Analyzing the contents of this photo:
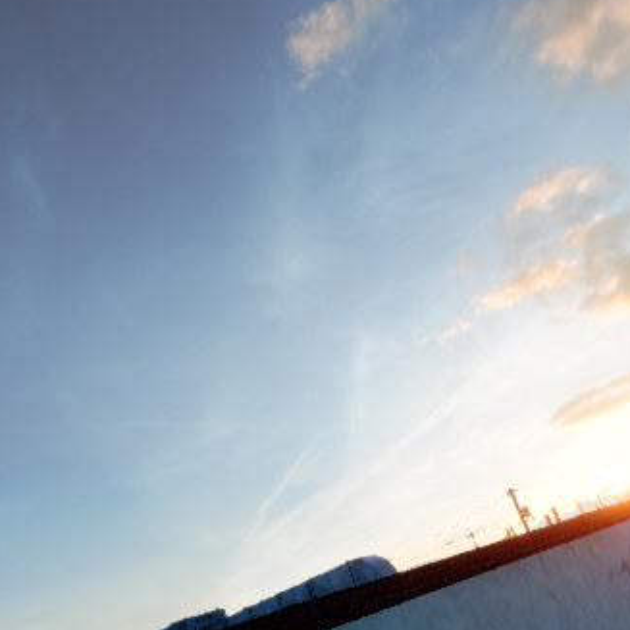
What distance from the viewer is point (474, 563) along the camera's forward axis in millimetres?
6117

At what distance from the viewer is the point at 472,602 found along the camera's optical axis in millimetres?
5902

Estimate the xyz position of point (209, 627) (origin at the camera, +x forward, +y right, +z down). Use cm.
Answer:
(1171, -213, 647)

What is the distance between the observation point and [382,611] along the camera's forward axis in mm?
5195

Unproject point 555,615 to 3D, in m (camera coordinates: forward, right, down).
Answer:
(6.52, 2.77, 3.52)

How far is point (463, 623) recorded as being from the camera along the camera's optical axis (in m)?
5.66

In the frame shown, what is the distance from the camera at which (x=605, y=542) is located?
7.96 metres

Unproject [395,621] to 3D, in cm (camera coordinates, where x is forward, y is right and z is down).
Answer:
(522, 74, 285)

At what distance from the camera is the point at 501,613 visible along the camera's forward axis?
6047mm

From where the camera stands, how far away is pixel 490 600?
6059 mm

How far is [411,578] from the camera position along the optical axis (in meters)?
5.50

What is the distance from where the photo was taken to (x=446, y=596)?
5.74m
